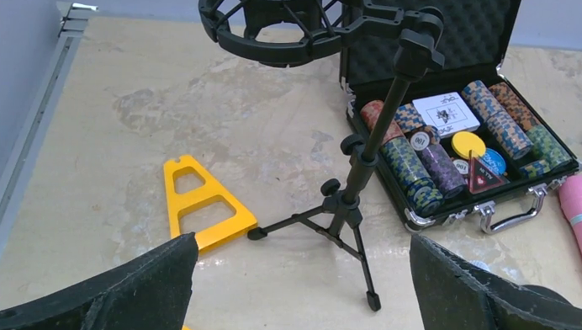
the spot at pixel x=143, y=160 depth value	46.8 centimetres
the spot at pixel x=95, y=89 depth value	52.9 centimetres
the spot at pixel x=534, y=321 depth value	6.0 centimetres
the spot at pixel x=175, y=67 depth value	57.0 centimetres
the spot at pixel x=430, y=109 depth value	53.0 centimetres
